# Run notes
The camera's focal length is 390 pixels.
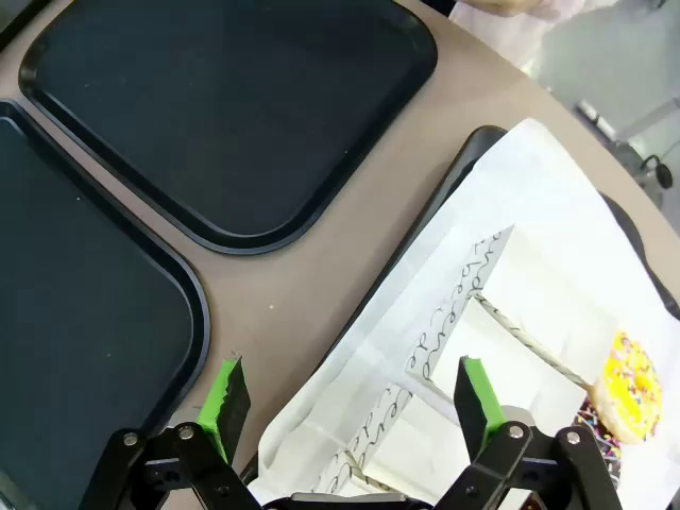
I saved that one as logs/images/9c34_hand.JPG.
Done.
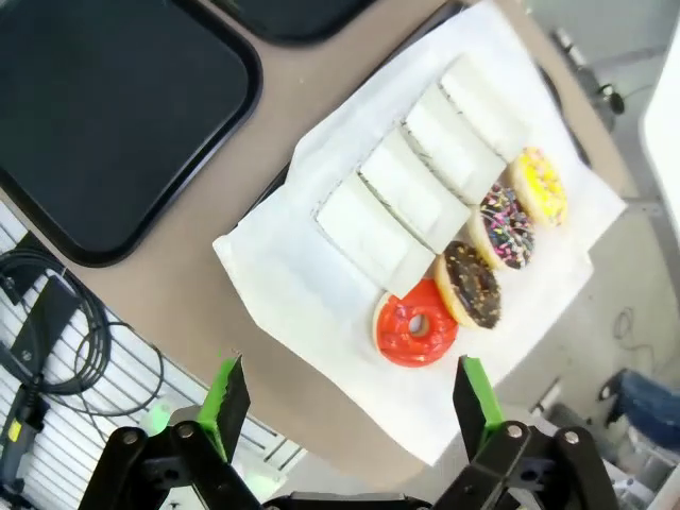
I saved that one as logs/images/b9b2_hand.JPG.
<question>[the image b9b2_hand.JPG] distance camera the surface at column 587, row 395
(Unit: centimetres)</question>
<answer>125.4 cm</answer>
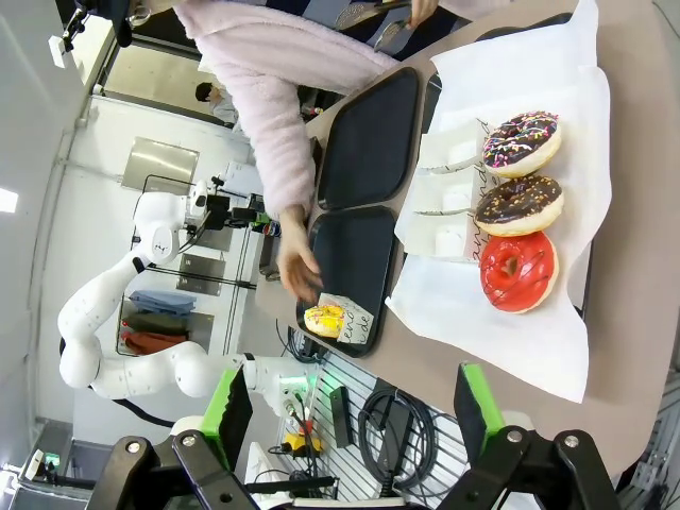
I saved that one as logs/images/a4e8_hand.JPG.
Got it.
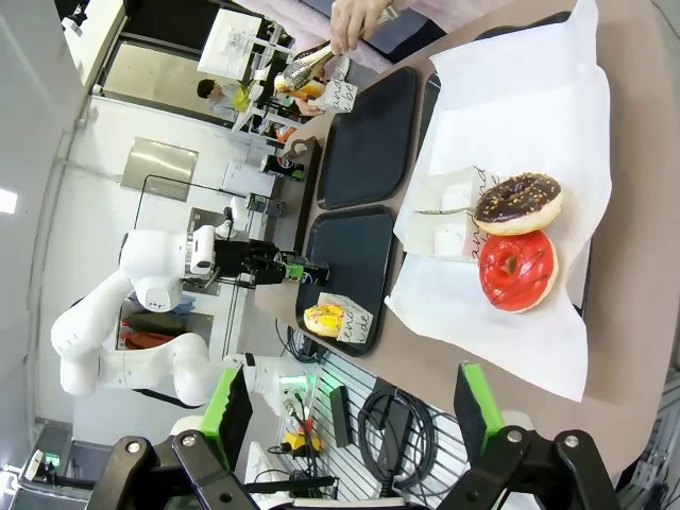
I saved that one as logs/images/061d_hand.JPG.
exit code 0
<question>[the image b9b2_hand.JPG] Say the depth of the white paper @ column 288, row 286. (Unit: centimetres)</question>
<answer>27.2 cm</answer>
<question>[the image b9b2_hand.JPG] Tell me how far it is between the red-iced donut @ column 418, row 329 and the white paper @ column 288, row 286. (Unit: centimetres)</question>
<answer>12.2 cm</answer>
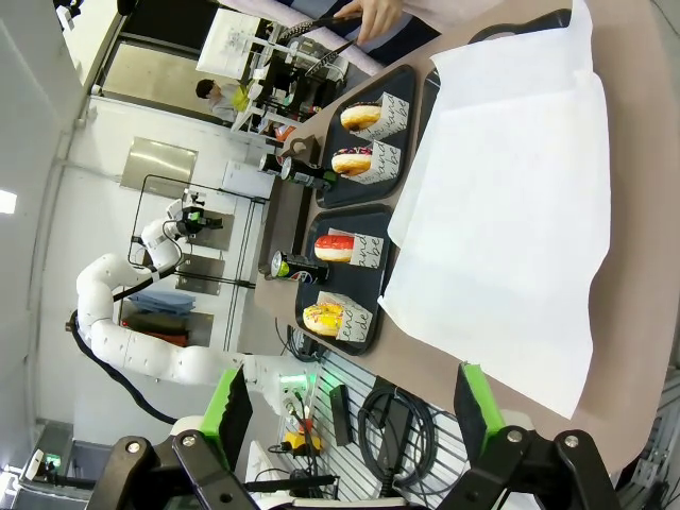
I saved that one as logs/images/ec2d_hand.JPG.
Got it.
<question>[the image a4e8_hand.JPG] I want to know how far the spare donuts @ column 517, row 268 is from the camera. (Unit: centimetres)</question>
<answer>32.8 cm</answer>
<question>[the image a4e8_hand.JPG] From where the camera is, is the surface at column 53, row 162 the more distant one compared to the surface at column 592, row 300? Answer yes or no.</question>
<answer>yes</answer>
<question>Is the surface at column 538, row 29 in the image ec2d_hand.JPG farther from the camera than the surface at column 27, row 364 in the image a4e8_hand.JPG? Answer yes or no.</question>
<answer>no</answer>
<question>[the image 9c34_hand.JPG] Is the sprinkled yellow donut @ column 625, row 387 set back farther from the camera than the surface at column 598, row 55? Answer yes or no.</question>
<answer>no</answer>
